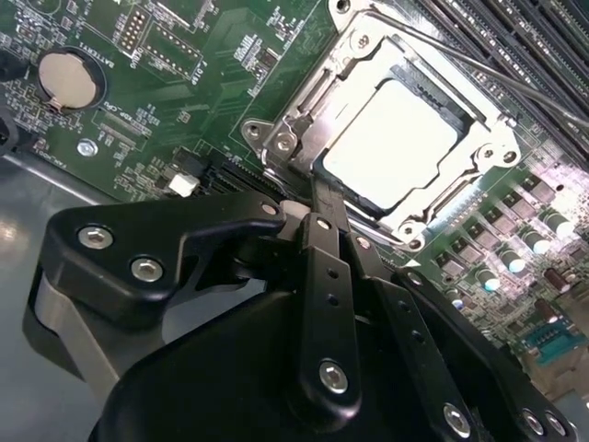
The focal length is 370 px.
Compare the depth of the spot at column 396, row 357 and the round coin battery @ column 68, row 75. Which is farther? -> My answer is the round coin battery @ column 68, row 75.
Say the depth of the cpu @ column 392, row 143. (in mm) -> 145 millimetres.
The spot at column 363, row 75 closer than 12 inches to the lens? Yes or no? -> Yes
